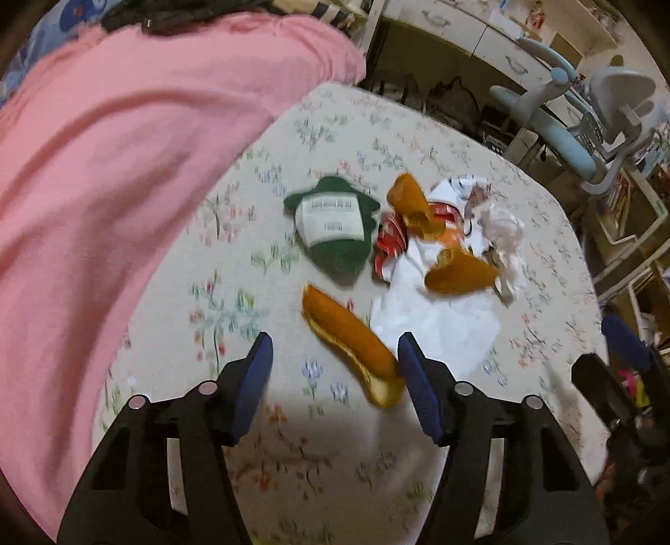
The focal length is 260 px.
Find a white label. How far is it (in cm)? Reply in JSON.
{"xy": [324, 216], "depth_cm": 14.3}
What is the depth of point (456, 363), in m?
0.13
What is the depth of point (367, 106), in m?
0.30
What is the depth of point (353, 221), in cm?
14.3
